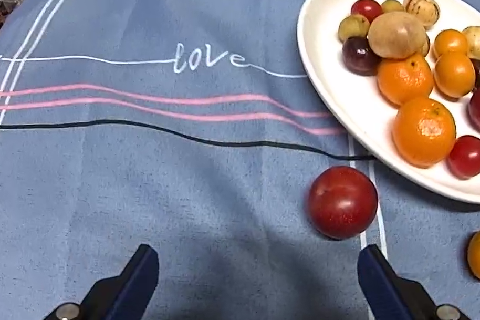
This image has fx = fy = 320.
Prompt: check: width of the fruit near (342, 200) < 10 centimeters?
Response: Yep

